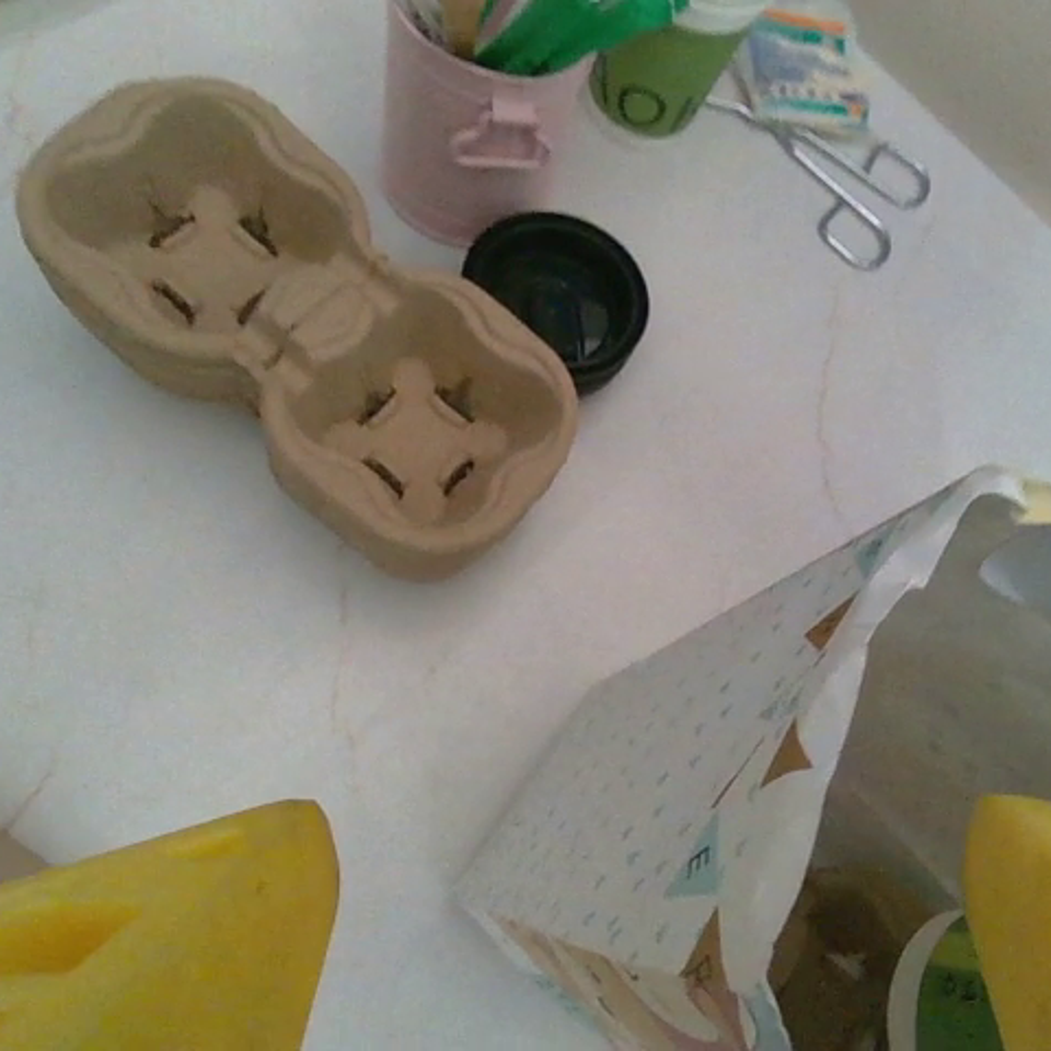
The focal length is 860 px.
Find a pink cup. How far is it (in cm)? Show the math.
Position in the image: (474, 132)
Endpoints: (385, 108), (549, 163)
Apparent span = sqrt((549 - 385)^2 + (163 - 108)^2) = 173 px
Real span ≈ 7.7 cm
Depth = focal length * real span / apparent span = 860 * 7.7 / 173 = 38.3 cm
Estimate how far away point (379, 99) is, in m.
0.461
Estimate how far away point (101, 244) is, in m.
0.322
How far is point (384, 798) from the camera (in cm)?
35.2
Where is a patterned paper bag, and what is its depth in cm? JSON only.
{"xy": [1023, 636], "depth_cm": 21.5}
